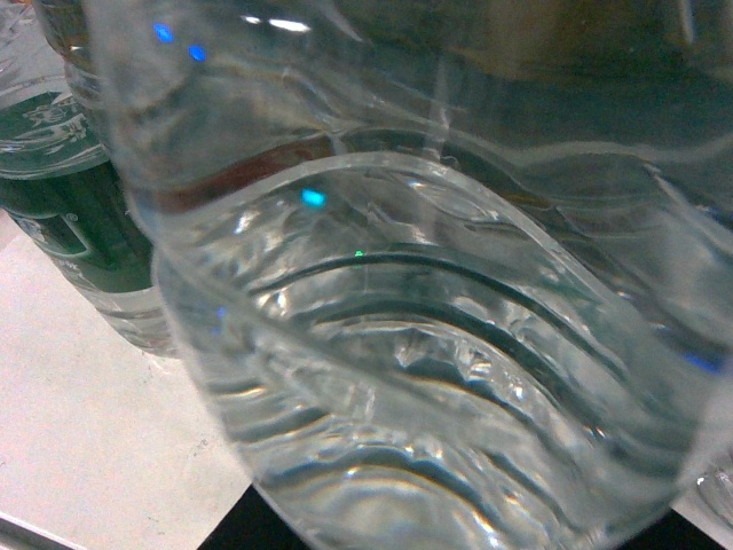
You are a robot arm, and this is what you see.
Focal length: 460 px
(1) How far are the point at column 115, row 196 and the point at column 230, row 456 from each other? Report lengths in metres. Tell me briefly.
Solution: Approximately 0.119 m.
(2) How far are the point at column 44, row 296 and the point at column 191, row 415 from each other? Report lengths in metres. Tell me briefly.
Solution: Approximately 0.122 m.
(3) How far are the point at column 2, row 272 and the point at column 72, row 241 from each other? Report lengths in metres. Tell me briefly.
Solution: Approximately 0.161 m.
